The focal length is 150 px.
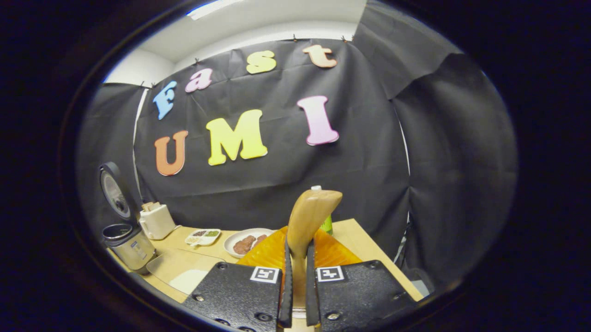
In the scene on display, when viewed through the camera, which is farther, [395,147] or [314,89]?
[314,89]

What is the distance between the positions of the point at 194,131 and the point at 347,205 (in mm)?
967

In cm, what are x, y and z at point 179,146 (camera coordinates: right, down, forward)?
(-69.2, -15.6, 68.0)

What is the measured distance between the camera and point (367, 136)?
0.645 meters

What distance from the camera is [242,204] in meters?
0.712

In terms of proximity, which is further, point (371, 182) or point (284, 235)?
point (371, 182)

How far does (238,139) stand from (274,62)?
23.43 inches

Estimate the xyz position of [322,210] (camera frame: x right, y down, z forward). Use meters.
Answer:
(0.018, 0.031, 0.092)

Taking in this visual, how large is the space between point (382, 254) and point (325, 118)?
0.662m

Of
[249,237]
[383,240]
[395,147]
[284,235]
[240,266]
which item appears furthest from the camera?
[383,240]

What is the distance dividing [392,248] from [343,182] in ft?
2.141

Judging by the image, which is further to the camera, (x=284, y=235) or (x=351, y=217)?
(x=351, y=217)

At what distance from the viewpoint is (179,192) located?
66.7 cm

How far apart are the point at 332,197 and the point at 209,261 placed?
0.481 m

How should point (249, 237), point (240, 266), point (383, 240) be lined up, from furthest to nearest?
1. point (383, 240)
2. point (249, 237)
3. point (240, 266)

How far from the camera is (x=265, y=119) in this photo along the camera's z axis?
71.2 cm

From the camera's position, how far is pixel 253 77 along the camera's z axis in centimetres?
68.4

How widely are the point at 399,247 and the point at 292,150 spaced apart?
1.001 m

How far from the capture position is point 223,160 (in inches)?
27.95

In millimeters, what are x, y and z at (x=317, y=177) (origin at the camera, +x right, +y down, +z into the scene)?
(107, 44, 696)

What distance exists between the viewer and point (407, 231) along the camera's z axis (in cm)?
64.1

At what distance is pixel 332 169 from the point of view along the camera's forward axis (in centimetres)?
68.4

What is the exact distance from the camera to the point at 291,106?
69.9 centimetres
